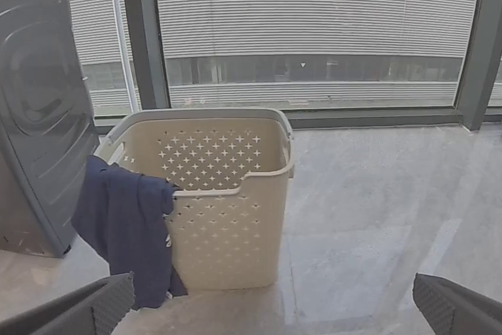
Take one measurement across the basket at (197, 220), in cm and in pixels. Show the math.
True size ≈ 42.1 cm
Edge pixels: (193, 108), (200, 290)
Apparent size = √((200 − 193)² + (290 − 108)²) = 182 px
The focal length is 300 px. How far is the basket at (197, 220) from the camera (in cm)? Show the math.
Distance from the camera = focal length × true size / apparent size = 300 × 42.1 / 182 = 69.4 cm
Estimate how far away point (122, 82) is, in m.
1.26
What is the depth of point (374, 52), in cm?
128.0
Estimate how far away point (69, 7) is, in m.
0.74
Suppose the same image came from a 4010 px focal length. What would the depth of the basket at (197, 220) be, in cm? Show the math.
Distance from the camera = focal length × true size / apparent size = 4010 × 42.1 / 182 = 927.6 cm
